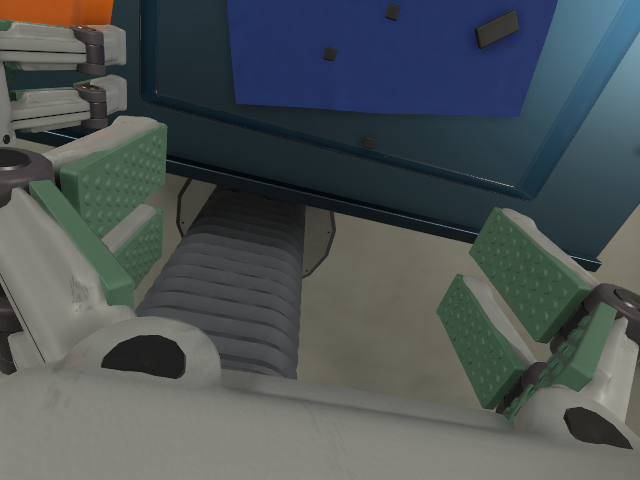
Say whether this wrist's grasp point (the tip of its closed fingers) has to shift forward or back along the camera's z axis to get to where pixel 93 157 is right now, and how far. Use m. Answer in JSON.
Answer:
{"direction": "back", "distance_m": 0.052}

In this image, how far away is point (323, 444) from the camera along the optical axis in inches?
1.29

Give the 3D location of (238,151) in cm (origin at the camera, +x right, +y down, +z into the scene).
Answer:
(-13.4, -14.6, 57.8)

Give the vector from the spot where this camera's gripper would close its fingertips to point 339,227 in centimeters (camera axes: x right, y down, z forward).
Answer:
(8.8, -5.4, 147.9)

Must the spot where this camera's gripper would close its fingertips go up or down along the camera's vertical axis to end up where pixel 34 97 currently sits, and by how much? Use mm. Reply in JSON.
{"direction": "up", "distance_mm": 68}

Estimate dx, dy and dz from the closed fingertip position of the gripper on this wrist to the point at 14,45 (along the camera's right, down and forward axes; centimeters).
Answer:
(-13.4, -8.2, 2.4)

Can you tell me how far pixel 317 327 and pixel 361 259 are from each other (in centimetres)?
49.4

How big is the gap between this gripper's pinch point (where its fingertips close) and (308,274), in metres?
1.301

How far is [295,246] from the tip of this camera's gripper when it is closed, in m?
0.784

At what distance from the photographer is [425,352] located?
6.669ft

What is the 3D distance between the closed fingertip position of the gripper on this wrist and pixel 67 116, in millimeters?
163

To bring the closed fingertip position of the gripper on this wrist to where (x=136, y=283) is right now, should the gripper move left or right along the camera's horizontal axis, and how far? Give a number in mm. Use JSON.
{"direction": "left", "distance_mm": 60}

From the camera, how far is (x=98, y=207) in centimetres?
8.0

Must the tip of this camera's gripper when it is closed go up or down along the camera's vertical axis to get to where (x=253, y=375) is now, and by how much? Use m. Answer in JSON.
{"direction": "down", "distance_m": 0.020}

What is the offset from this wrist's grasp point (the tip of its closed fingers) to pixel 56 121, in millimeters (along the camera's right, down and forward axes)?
(-139, -59, 55)

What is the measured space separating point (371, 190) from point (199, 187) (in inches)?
31.60

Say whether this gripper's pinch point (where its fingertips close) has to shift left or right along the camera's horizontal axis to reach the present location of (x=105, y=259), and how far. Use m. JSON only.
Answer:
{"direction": "left", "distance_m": 0.032}

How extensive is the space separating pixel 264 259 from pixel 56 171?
716 millimetres

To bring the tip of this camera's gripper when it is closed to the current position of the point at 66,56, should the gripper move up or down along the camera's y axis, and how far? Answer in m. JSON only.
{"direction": "up", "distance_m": 0.090}

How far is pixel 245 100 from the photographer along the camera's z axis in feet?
1.749
